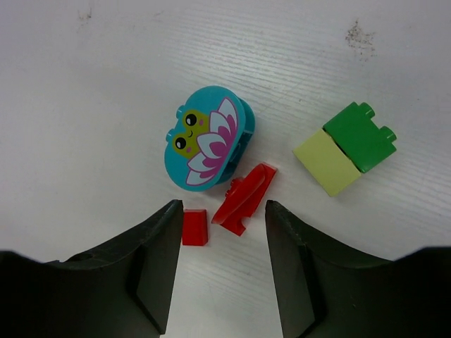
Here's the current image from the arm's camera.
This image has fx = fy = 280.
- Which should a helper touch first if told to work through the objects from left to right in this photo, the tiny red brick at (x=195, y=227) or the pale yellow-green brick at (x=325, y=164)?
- The tiny red brick
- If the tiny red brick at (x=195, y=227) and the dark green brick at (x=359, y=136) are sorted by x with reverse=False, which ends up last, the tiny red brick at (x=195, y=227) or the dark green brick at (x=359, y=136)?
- The dark green brick
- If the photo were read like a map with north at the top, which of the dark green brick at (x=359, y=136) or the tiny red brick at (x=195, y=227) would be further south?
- The tiny red brick
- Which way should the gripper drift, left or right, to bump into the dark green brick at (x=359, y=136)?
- Right
